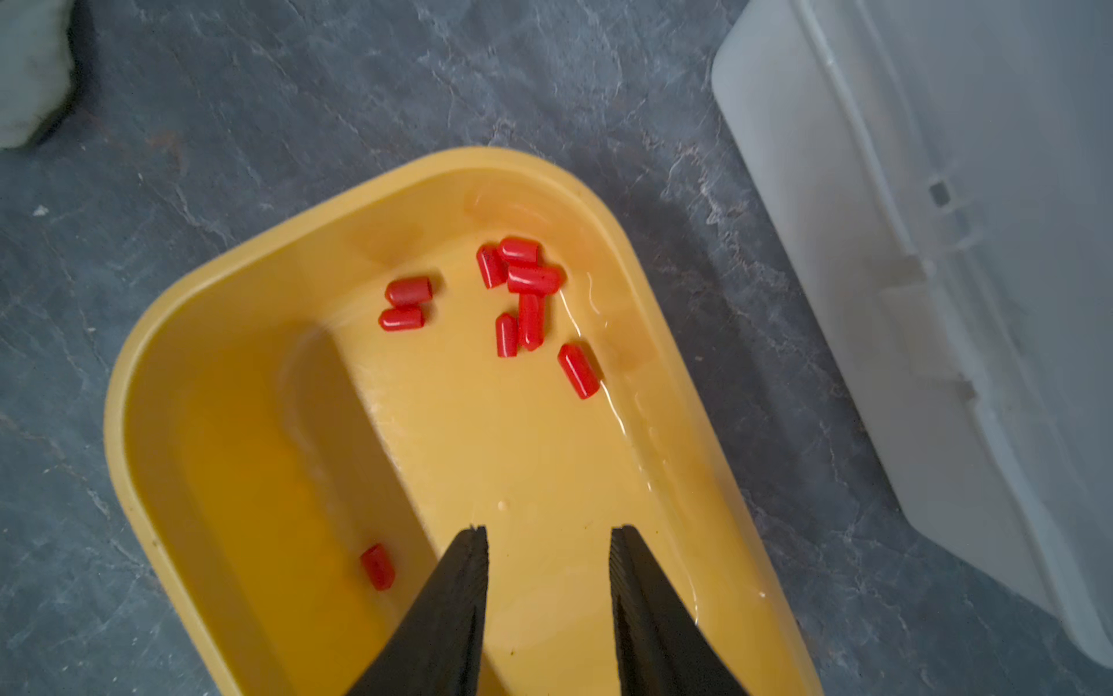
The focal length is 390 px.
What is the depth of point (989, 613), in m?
0.21
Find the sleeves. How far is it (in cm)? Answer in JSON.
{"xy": [524, 284], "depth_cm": 17.1}
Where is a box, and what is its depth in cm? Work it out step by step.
Pixel: (137, 385)
Opposite edges: (181, 618), (697, 394)
Span in the image = √((697 − 181)² + (618 − 394)²) = 563 px
Physical span ≈ 16.2 cm
Depth = focal length × physical span / span in the image = 390 × 16.2 / 563 = 11.2 cm
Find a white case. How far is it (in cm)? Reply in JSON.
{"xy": [963, 240], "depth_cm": 11.5}
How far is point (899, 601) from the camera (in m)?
0.20
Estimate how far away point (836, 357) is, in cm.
18.9
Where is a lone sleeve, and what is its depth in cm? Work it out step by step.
Pixel: (377, 567)
Opposite edges: (369, 547), (390, 587)
Span in the image = √((390 − 369)² + (587 − 547)²) = 45 px
Physical span ≈ 1.9 cm
Depth = focal length × physical span / span in the image = 390 × 1.9 / 45 = 16.5 cm
